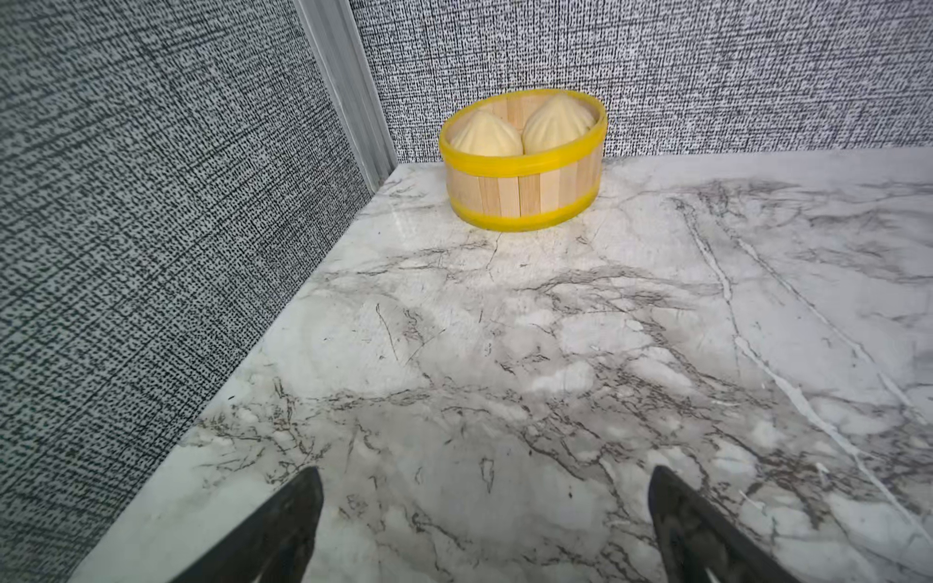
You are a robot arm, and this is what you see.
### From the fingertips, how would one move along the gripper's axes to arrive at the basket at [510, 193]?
It needs 1.1 inches right, 1.5 inches up and 8.6 inches forward.

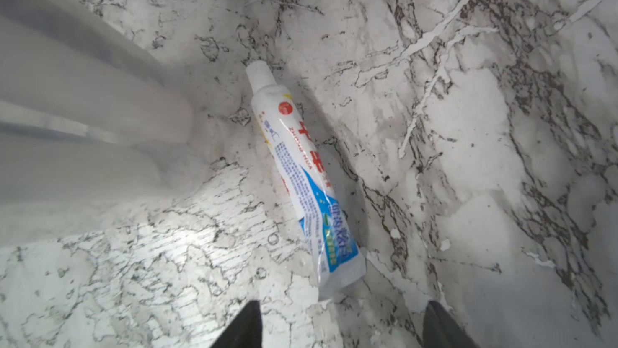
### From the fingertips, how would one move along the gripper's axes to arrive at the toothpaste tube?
It needs 0.1 inches left, 0.0 inches up and 1.0 inches forward.

